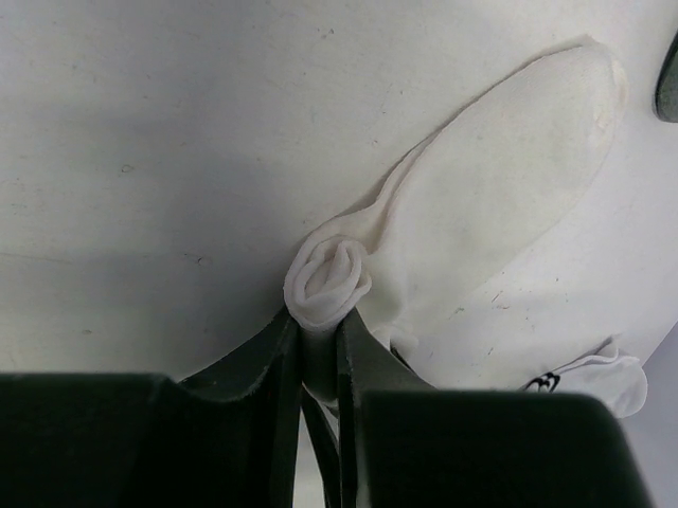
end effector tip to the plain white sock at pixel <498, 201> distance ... 91 mm
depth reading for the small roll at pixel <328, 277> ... 141 mm
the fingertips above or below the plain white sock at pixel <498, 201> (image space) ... below
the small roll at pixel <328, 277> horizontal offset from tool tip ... 3 mm right
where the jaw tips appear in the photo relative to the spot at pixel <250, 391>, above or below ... above
